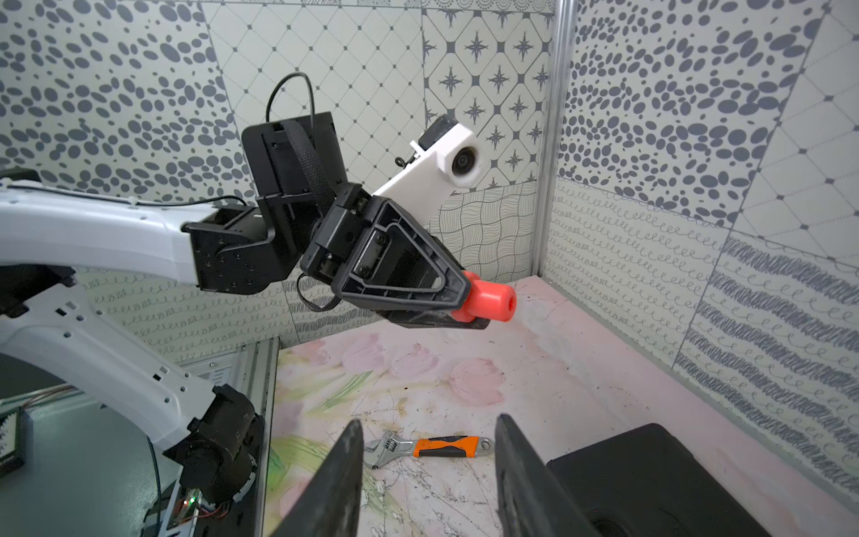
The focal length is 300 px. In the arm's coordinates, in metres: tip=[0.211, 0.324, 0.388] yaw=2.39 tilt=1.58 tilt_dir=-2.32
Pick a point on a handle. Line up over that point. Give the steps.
Handle: at (445, 446)
Where the gripper would land: below the picture
Offset right in the picture ≈ 0.021 m
Offset up in the picture ≈ 0.235 m
Picture right, in the arm's axes = (cos(yaw), sin(yaw)) = (cos(2.39), sin(2.39)) = (-0.731, 0.683)
Picture up, in the arm's axes = (-sin(yaw), cos(yaw)) = (-0.683, -0.731)
Move = offset right · picture right + offset up · picture up = 0.021 · (-0.731, 0.683) + 0.235 · (-0.683, -0.731) = (-0.176, -0.157) m
Target = tip + move = (0.211, 0.324) + (-0.176, -0.157) = (0.035, 0.167) m
Length of the move = √((-0.176)² + (-0.157)²) = 0.236 m
Already lined up (within 0.02 m)? 0.236 ≥ 0.02, so no
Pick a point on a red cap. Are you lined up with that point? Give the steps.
Red cap: at (490, 303)
Where the gripper would land: below the picture
Offset right in the picture ≈ 0.032 m
Offset up in the picture ≈ 0.065 m
Picture right, in the arm's axes = (cos(yaw), sin(yaw)) = (cos(2.39), sin(2.39)) = (-0.731, 0.683)
Picture up, in the arm's axes = (-sin(yaw), cos(yaw)) = (-0.683, -0.731)
Move = offset right · picture right + offset up · picture up = 0.032 · (-0.731, 0.683) + 0.065 · (-0.683, -0.731) = (-0.068, -0.026) m
Target = tip + move = (0.211, 0.324) + (-0.068, -0.026) = (0.143, 0.298) m
Length of the move = √((-0.068)² + (-0.026)²) = 0.073 m
Lined up (within 0.02 m)? 0.073 ≥ 0.02, so no
